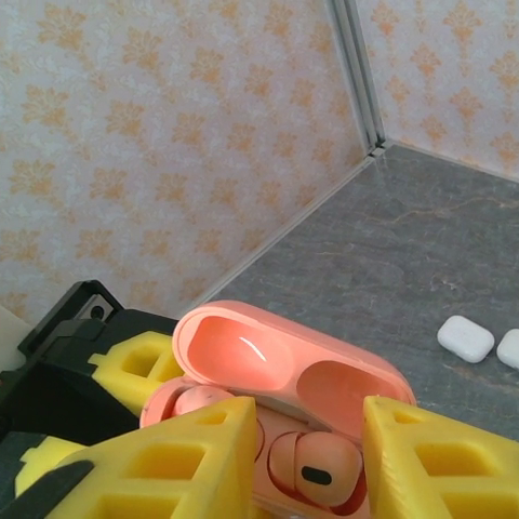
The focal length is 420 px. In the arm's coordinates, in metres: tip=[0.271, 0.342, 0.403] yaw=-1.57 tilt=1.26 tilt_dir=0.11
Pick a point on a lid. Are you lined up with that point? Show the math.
Lid: pixel (233, 345)
Where the gripper would land, going straight down: (316, 424)
Gap right in the image ≈ -0.018 m
Gap up in the image ≈ 0.018 m
Image right, in the arm's axes = (cos(yaw), sin(yaw)) = (cos(-1.57), sin(-1.57)) = (0.001, -1.000)
Image up, in the arm's axes = (-sin(yaw), cos(yaw)) = (1.000, 0.001)
Move = gap right · image right + gap up · image up = -0.018 · (0.001, -1.000) + 0.018 · (1.000, 0.001) = (0.018, 0.018) m
New position = tip + move = (0.271, 0.342) + (0.018, 0.018) = (0.289, 0.360) m
Distance to move = √(0.018² + 0.018²) = 0.025 m
Lined up (within 0.02 m)? 0.025 ≥ 0.02, so no
